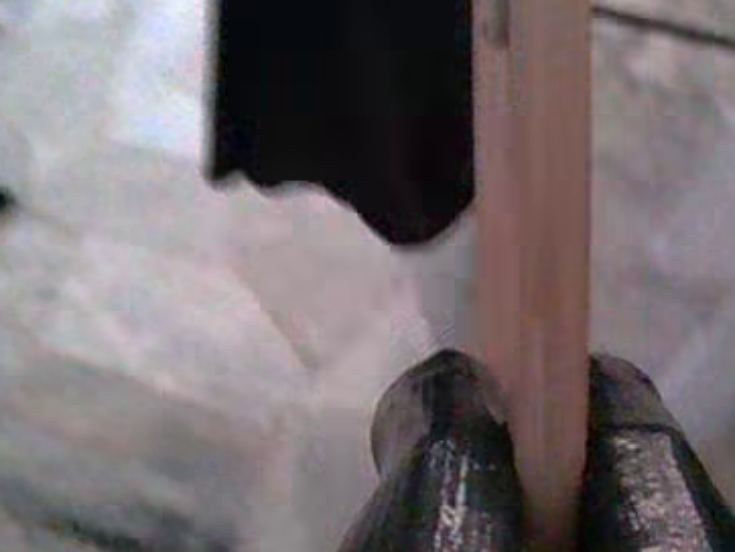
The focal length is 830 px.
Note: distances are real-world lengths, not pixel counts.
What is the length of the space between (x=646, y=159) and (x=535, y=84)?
97.7 cm

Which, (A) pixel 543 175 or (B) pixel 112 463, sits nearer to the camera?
(A) pixel 543 175

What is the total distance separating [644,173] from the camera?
971 mm

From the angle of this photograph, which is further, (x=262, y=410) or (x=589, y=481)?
(x=262, y=410)

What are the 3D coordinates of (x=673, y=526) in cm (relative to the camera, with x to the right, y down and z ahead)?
(2.3, 1.9, 6.0)

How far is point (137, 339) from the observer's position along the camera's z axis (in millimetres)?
890

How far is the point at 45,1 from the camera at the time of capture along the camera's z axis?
115.9 cm

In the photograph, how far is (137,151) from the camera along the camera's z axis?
3.336ft

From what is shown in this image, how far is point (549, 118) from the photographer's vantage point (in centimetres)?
6.8

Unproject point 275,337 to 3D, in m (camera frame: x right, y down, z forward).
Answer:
(-0.095, 0.065, 0.884)

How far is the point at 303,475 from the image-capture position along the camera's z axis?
0.811 metres

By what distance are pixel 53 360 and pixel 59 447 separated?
9.6cm

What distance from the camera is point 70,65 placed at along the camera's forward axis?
43.04 inches

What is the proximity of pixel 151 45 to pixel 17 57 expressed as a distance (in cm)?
16.2

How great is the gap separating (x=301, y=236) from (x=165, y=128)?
22.9cm

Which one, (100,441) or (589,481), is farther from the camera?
(100,441)

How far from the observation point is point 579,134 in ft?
0.226
